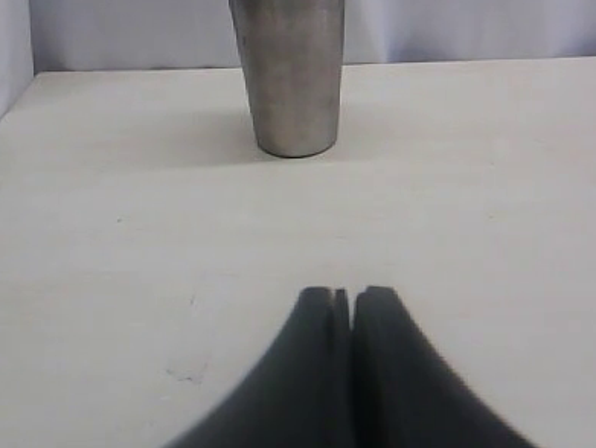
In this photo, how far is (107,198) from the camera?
1.674 ft

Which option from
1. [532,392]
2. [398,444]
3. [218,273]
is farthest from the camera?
[218,273]

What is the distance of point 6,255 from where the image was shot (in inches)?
18.40

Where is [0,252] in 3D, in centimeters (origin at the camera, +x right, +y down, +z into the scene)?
(-17.7, 1.6, 47.1)

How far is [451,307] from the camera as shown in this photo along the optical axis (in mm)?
399

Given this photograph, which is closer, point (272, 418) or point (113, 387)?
point (272, 418)

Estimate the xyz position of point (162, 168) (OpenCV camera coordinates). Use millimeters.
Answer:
(-95, -40, 539)

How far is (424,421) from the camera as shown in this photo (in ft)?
0.25

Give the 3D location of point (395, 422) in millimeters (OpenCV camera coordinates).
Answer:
(10, 20, 77)

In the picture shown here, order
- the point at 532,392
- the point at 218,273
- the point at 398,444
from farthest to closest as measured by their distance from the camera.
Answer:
the point at 218,273 > the point at 532,392 > the point at 398,444

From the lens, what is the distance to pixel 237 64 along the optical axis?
0.67 m

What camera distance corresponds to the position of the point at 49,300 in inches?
16.92

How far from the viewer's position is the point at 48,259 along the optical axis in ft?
1.51

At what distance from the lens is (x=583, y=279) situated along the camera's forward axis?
0.41 m

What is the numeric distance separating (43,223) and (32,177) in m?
0.06

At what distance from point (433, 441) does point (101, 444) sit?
0.986 feet

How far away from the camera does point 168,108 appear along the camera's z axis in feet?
2.02

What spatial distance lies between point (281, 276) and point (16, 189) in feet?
0.70

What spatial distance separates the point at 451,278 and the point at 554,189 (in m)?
0.12

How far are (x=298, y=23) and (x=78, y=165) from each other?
0.635 feet

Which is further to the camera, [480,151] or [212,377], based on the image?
[480,151]

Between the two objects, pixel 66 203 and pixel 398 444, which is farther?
pixel 66 203

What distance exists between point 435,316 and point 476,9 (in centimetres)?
34.6
